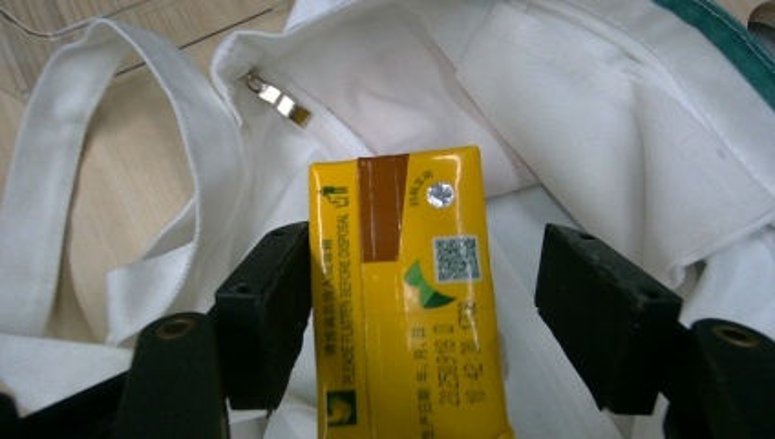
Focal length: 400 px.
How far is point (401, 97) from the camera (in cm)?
19.7
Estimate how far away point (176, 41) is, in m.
0.220
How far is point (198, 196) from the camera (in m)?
0.134
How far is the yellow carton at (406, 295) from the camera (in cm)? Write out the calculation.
Actual size ≈ 4.1 cm
Opposite edges: (314, 300), (493, 292)
Size in pixels = √((493 - 314)² + (300 - 292)²) = 179 px
Depth = focal length × actual size / size in pixels = 400 × 4.1 / 179 = 9.2 cm
